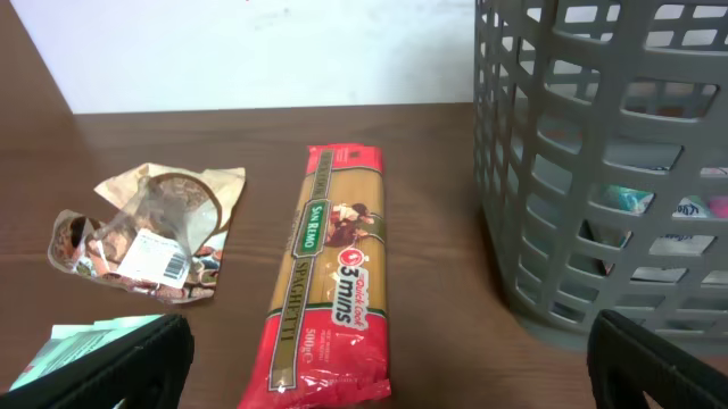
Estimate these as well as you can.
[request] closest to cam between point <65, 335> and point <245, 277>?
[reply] point <65, 335>
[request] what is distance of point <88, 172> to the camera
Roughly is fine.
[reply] 485mm
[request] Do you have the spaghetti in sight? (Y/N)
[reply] Y
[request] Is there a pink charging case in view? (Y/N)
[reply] N
